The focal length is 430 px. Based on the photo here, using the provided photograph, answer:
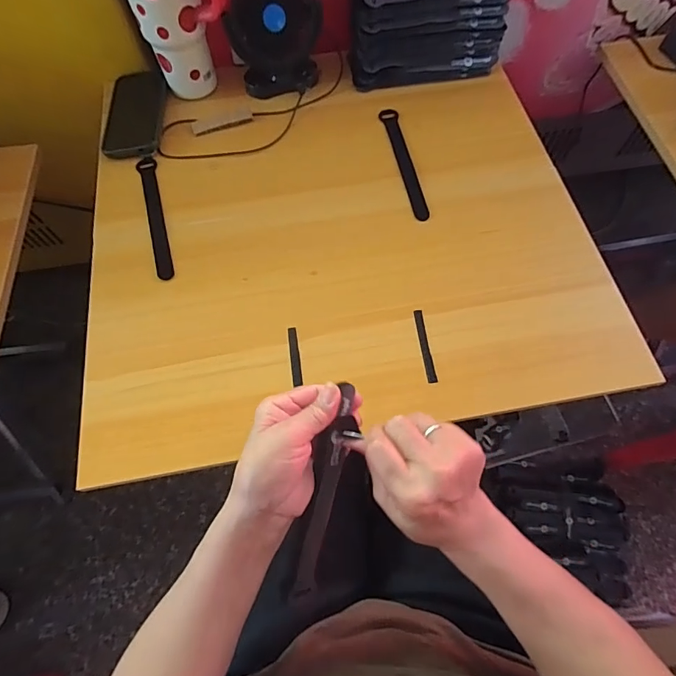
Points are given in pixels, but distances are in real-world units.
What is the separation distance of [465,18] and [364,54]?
0.468 ft

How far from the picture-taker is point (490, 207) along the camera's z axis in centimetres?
50.6

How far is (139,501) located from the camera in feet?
3.08

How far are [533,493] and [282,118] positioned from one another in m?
0.81

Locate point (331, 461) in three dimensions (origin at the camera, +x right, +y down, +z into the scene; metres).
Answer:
(-0.006, 0.100, 0.348)

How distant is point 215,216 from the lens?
0.54 meters

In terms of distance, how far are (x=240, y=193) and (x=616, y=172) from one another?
115.1 centimetres

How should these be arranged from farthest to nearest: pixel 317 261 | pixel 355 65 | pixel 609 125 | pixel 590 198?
pixel 590 198, pixel 609 125, pixel 355 65, pixel 317 261

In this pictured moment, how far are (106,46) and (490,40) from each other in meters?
0.58

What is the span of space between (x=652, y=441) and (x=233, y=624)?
990 mm

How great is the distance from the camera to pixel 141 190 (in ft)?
1.84

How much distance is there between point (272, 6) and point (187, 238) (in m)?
0.32

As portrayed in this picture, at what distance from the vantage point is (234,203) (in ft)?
1.80

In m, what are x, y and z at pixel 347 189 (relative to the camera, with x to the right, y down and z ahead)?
(0.013, -0.194, 0.559)

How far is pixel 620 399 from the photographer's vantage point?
1.03 metres

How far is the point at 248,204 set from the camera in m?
0.55

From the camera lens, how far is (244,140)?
59.1cm

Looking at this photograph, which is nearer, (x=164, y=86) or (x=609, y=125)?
(x=164, y=86)

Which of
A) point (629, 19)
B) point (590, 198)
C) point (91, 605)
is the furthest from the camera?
point (590, 198)

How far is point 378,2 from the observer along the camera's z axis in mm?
549

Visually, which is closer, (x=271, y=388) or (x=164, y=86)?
(x=271, y=388)

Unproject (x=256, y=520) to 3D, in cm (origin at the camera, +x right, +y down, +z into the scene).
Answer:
(-5.9, 13.3, 31.2)

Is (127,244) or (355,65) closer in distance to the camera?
(127,244)
